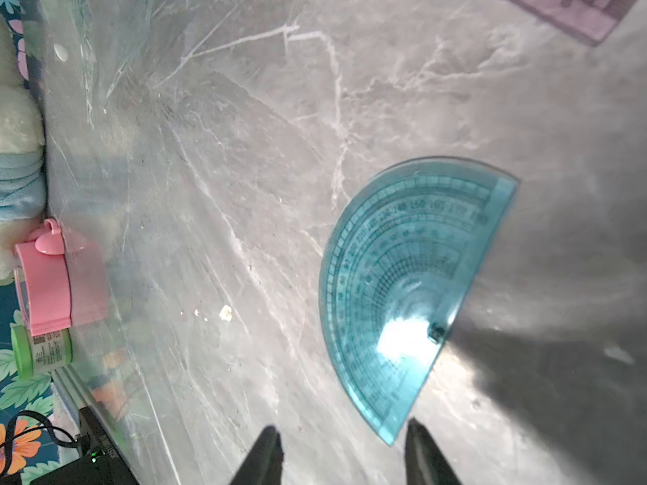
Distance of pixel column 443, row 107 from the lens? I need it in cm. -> I'd estimate 10.4cm.
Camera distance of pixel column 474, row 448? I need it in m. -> It's 0.108m away.
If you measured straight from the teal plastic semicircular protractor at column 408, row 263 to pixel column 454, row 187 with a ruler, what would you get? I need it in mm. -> Just about 28mm.
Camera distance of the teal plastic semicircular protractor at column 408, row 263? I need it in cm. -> 11.8cm, roughly.
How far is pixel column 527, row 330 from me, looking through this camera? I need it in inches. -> Around 3.7in.
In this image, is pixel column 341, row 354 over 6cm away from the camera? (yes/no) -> Yes.
